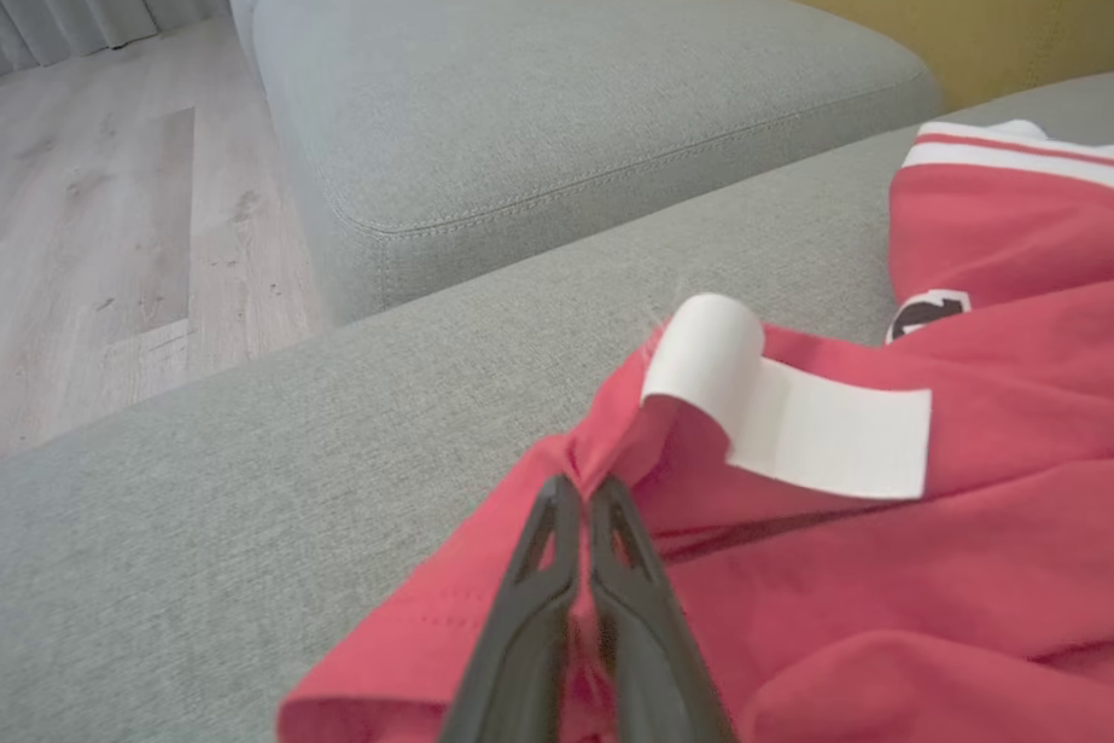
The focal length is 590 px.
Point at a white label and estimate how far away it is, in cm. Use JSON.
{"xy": [799, 421], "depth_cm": 11.4}
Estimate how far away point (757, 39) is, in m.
0.495
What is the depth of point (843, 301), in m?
0.213
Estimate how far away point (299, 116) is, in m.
0.556
